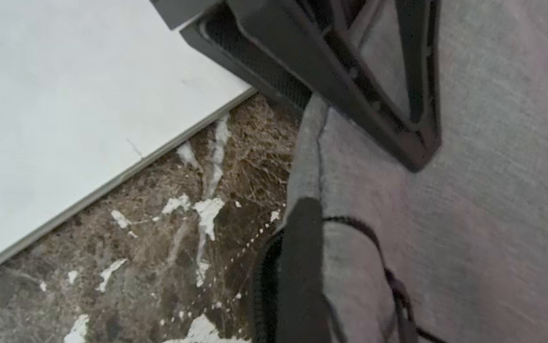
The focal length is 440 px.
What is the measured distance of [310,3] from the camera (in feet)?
0.353

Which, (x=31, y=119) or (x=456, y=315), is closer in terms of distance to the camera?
(x=456, y=315)

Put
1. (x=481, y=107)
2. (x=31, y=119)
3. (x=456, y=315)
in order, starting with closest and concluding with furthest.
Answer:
(x=456, y=315) → (x=481, y=107) → (x=31, y=119)

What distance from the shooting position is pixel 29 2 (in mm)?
204

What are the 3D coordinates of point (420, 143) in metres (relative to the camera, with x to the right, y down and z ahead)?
(0.046, -0.008, 0.132)

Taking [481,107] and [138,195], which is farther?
[138,195]

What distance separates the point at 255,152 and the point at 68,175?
0.257 ft

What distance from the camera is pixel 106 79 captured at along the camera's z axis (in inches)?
7.87

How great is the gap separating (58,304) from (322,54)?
13.6 centimetres

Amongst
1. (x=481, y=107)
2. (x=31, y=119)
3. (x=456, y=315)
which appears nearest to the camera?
(x=456, y=315)

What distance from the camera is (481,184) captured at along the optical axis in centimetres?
14.3

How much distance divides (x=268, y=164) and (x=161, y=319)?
7.9 cm

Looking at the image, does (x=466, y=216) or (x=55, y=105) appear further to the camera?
(x=55, y=105)

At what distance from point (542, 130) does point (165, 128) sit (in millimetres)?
152

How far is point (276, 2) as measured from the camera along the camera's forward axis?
9.8cm

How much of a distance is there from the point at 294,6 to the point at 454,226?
8.1 cm

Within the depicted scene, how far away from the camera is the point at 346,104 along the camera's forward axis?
0.393ft

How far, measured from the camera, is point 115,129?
193 millimetres

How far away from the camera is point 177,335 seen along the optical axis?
0.178 meters

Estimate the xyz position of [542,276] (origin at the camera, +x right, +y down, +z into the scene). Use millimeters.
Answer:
(95, 34, 142)

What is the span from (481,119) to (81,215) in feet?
0.523

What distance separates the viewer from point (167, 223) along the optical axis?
0.636ft

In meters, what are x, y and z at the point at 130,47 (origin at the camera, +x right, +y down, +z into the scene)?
(-0.061, -0.050, 0.207)
